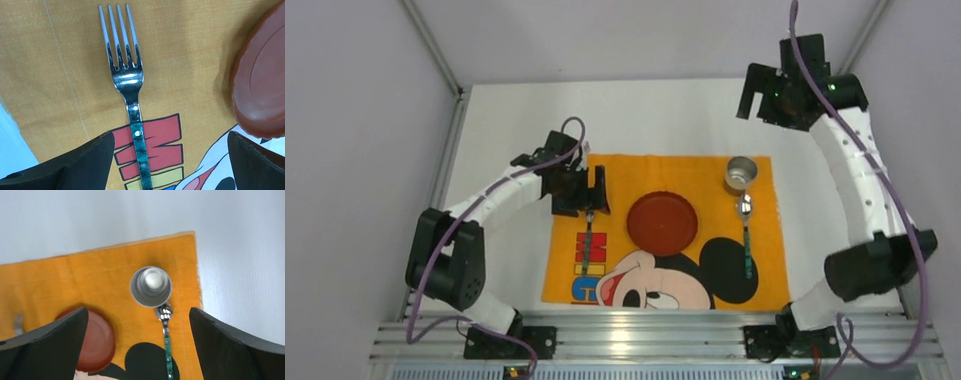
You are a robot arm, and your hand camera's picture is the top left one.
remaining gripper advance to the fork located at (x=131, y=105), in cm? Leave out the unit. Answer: 4.0
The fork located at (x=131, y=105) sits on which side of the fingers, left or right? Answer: left
